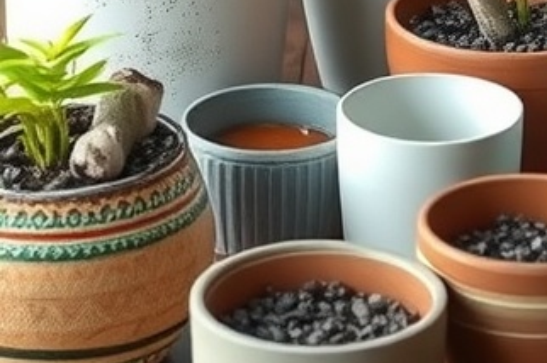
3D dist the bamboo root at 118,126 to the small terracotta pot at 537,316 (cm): 23
